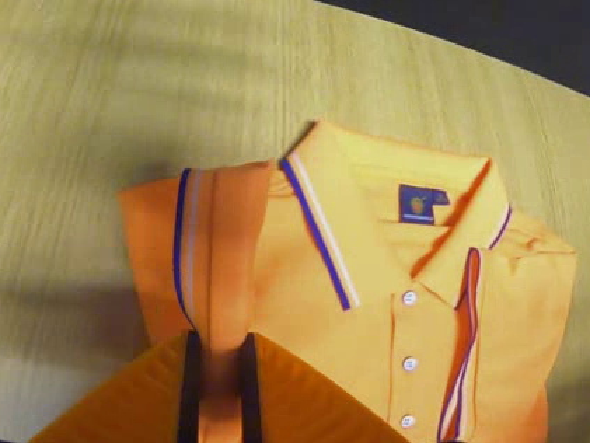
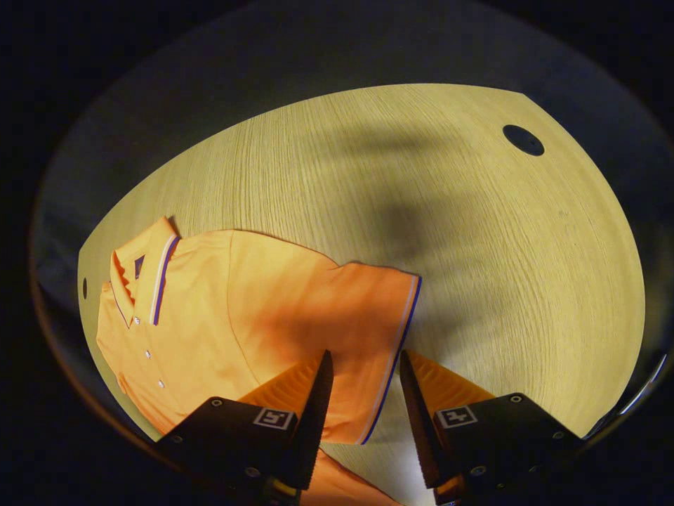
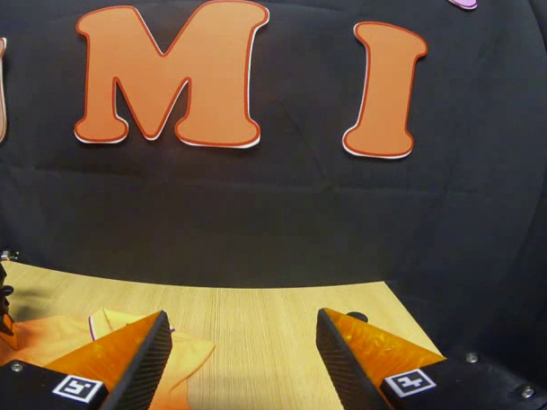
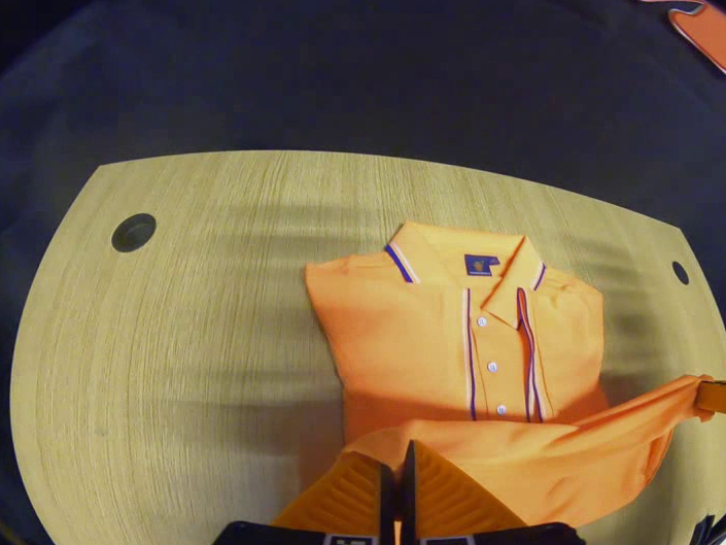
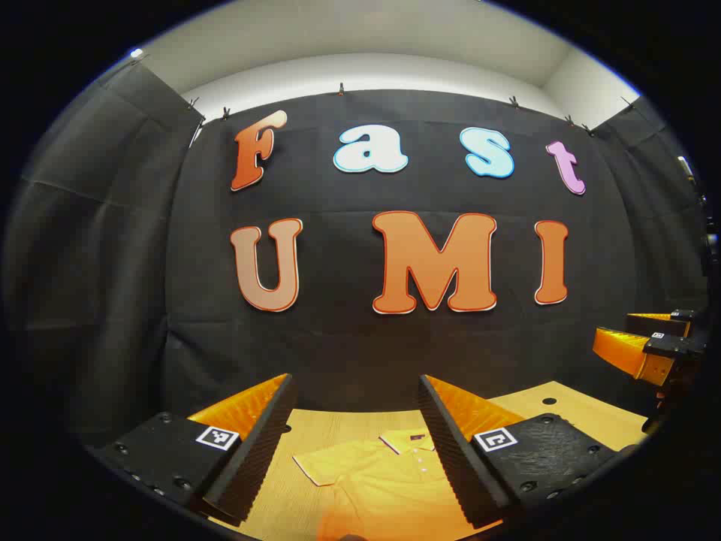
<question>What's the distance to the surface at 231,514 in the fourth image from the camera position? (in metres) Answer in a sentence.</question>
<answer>Seen from the camera, the surface at 231,514 in the fourth image lies at a depth of 0.177 metres.</answer>
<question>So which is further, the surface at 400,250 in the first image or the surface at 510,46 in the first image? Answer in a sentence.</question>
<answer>Depth comparison of the surface at 400,250 in the first image and the surface at 510,46 in the first image: the farther is the surface at 510,46 in the first image.</answer>
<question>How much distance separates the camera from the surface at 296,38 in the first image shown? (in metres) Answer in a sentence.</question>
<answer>Measured from the camera, the surface at 296,38 in the first image shown is 0.323 metres away.</answer>
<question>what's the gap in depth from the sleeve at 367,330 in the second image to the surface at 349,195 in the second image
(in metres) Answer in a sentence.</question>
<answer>The range offset of the surface at 349,195 in the second image beyond the sleeve at 367,330 in the second image is 0.028 metres.</answer>
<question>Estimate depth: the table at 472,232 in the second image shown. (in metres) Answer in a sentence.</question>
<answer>The depth of the table at 472,232 in the second image shown is 0.139 metres.</answer>
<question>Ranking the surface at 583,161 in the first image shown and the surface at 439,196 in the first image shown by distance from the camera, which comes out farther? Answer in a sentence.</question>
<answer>Of the two, the surface at 583,161 in the first image shown and the surface at 439,196 in the first image shown, the farther is the surface at 583,161 in the first image shown.</answer>
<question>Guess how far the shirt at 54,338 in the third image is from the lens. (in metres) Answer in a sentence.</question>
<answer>The estimated depth of the shirt at 54,338 in the third image from the camera is 0.356 metres.</answer>
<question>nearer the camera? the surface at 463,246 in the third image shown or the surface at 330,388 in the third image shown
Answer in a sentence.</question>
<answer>Of the surface at 463,246 in the third image shown and the surface at 330,388 in the third image shown, the shallower in depth is the surface at 330,388 in the third image shown.</answer>
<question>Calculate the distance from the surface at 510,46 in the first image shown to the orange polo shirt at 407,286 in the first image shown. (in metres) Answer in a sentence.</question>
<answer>From the surface at 510,46 in the first image shown to the orange polo shirt at 407,286 in the first image shown it is 0.299 metres.</answer>
